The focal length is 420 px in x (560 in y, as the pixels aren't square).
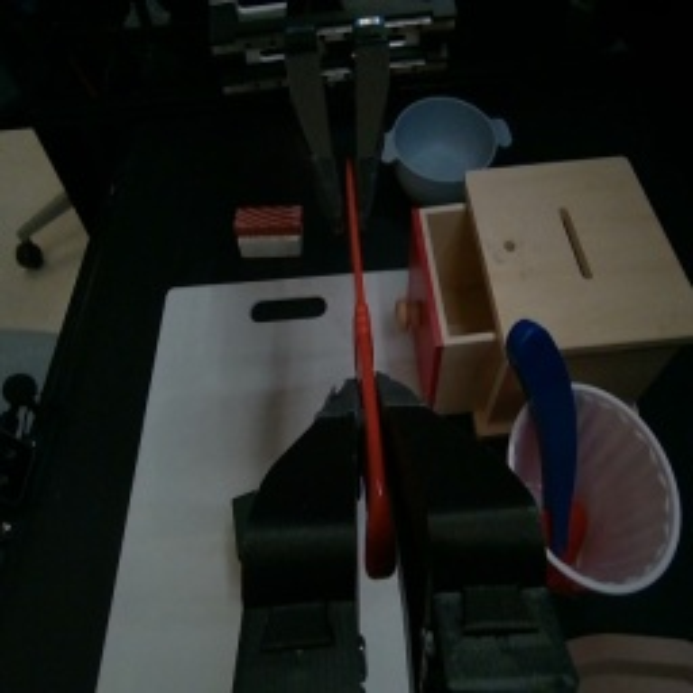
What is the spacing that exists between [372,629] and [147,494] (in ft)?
0.694

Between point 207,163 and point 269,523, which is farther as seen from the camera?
point 207,163

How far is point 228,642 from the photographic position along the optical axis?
322 mm

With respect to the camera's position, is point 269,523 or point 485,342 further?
point 485,342

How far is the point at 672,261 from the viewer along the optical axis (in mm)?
333

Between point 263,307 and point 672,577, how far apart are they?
0.405 meters

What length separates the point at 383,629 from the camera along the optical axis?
0.324 m

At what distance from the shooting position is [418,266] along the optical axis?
15.09 inches

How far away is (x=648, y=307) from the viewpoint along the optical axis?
1.038 ft

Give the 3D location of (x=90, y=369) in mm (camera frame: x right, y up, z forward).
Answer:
(-262, -17, 425)

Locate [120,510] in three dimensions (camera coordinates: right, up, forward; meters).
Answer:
(-0.199, -0.106, 0.365)

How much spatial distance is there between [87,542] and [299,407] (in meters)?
0.197

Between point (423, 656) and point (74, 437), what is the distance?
0.412 m

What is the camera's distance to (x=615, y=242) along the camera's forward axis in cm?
34.3

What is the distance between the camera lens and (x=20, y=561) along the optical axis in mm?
348

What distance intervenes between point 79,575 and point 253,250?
0.283 metres

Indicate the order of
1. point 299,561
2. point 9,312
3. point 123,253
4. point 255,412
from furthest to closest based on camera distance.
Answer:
point 9,312
point 123,253
point 255,412
point 299,561

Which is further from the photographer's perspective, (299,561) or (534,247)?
(534,247)

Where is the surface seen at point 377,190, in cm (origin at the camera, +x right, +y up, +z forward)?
(3.5, 14.5, 52.4)

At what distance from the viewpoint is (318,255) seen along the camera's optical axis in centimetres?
48.2

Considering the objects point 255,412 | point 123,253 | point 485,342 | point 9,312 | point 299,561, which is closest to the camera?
point 299,561

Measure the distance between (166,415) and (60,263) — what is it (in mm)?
1230

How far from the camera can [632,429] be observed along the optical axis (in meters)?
0.283
